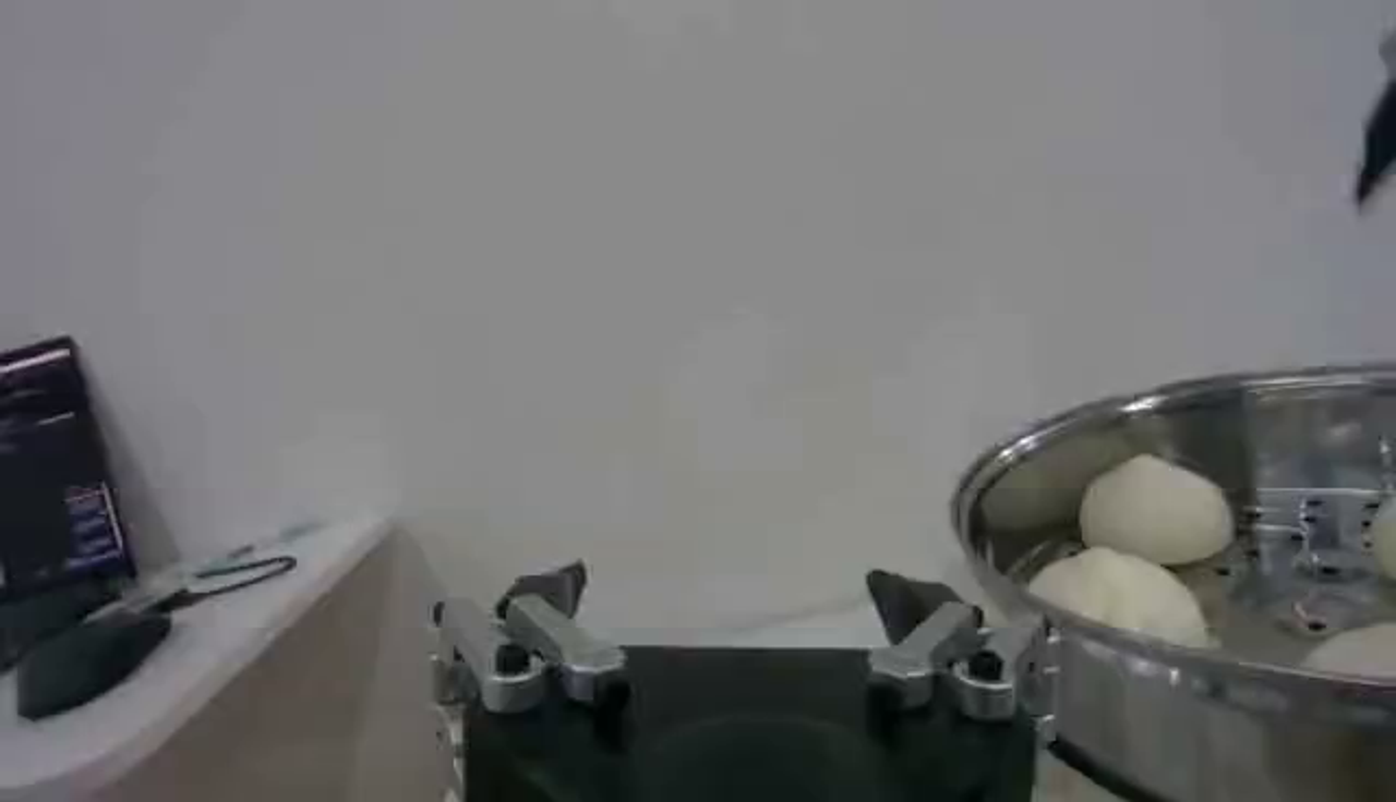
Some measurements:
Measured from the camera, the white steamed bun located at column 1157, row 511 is 393 mm away.
